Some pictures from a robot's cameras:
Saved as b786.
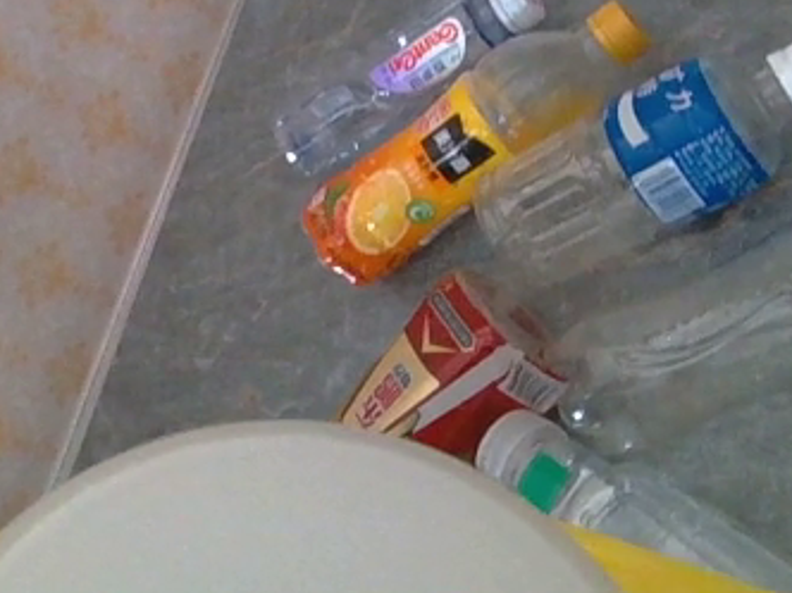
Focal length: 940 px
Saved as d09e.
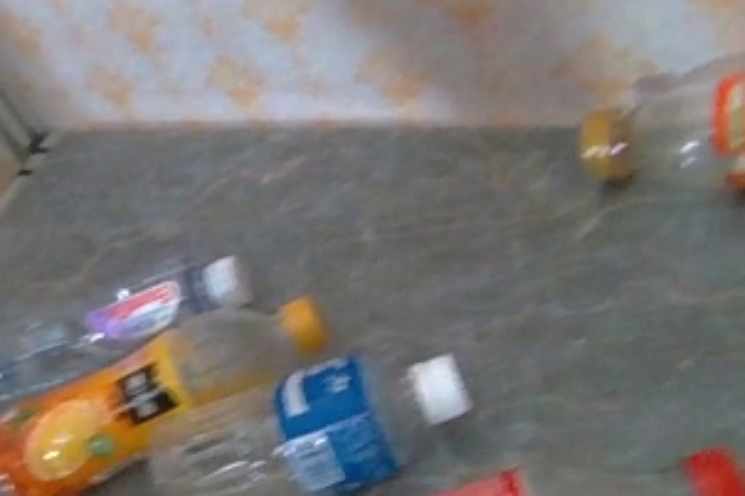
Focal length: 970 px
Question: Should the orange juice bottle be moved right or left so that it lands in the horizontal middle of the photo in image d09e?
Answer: right

